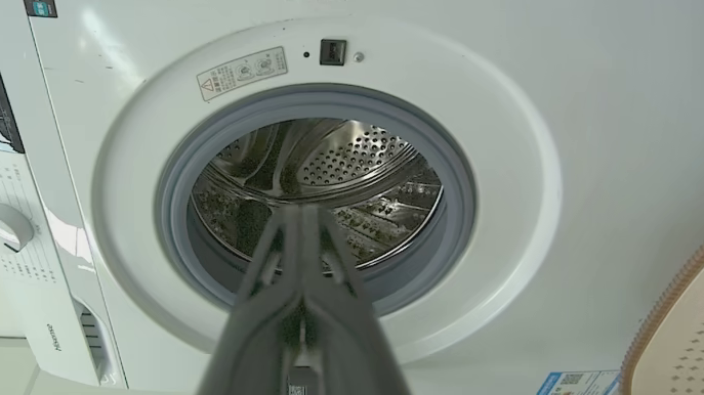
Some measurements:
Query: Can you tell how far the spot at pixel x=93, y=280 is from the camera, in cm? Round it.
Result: Approximately 55 cm.
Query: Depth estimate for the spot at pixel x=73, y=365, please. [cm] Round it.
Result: Approximately 64 cm.
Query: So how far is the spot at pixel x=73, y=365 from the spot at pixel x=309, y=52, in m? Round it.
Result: Approximately 0.53 m.
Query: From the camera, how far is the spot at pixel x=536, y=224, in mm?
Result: Approximately 570 mm.
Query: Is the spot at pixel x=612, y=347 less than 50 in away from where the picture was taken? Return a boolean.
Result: True
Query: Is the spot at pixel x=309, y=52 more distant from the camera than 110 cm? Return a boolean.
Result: False
